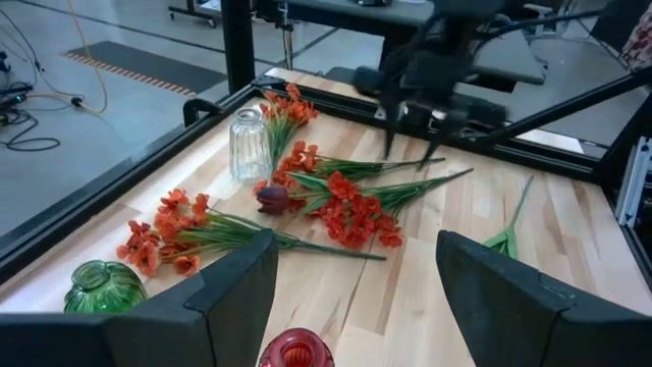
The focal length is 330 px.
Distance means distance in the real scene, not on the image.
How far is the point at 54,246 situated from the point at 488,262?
49.2 cm

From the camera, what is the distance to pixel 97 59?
2.991 metres

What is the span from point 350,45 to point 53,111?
277.7 cm

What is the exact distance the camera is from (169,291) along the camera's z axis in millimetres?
66

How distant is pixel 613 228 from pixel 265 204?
546mm

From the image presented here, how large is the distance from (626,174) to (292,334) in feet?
2.063

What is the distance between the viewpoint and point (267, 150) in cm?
51.8

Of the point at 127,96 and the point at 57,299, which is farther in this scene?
the point at 127,96

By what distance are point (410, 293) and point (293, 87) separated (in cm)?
45.2

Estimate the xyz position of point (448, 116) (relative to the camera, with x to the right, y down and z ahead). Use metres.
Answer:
(0.137, -0.080, 0.378)

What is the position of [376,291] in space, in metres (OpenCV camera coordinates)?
(0.057, 0.125, 0.394)

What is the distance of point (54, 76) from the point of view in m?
2.645

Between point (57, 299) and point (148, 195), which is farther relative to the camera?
point (148, 195)

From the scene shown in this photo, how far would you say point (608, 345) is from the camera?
0.159 feet

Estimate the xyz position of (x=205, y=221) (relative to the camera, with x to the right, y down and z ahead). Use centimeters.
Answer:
(-15.7, 4.5, 41.8)

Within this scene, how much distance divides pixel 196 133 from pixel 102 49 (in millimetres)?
3478

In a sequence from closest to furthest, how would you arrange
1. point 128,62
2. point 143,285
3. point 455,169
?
point 143,285
point 455,169
point 128,62

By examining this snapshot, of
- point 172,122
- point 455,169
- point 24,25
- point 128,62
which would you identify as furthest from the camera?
point 24,25

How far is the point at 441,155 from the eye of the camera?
2.087 ft

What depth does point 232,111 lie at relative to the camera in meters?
0.689

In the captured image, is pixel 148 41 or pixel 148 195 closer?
pixel 148 195

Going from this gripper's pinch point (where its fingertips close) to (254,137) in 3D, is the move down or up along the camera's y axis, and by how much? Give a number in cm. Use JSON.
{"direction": "up", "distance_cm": 9.2}

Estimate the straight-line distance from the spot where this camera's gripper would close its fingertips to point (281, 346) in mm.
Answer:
138

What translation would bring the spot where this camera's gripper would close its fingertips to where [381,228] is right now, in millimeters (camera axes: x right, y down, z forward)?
(64, 41, 358)

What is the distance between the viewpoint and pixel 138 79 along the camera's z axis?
2.786m

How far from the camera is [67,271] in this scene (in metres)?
0.373

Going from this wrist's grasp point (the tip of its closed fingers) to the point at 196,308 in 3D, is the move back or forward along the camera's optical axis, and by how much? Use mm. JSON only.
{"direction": "back", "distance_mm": 50}
